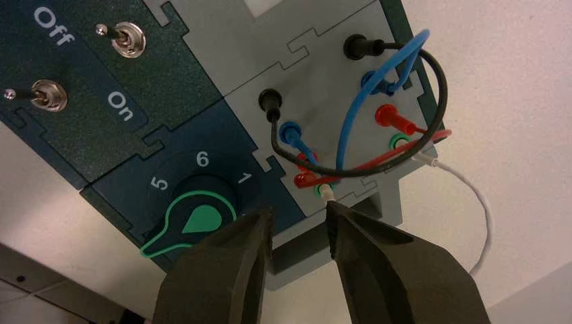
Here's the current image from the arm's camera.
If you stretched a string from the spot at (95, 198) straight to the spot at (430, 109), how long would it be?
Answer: 217 mm.
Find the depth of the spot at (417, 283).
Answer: 70 mm.
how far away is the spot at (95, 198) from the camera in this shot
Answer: 178 mm.
